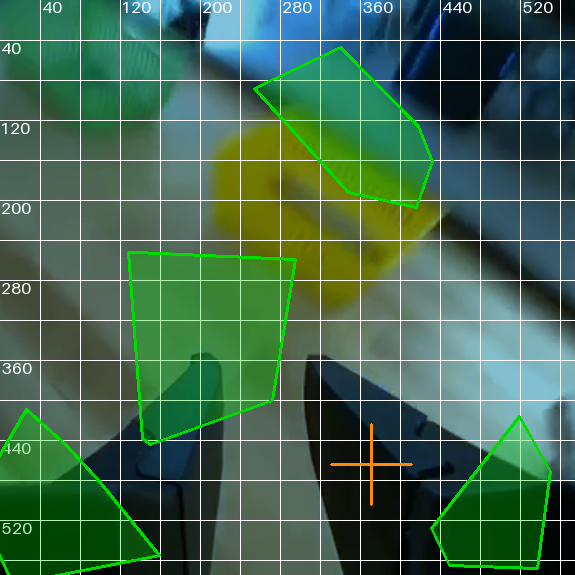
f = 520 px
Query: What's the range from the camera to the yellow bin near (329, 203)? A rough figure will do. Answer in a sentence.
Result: From the viewpoint of this photo, the yellow bin near (329, 203) is 18 inches away.
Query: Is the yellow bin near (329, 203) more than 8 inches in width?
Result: nope
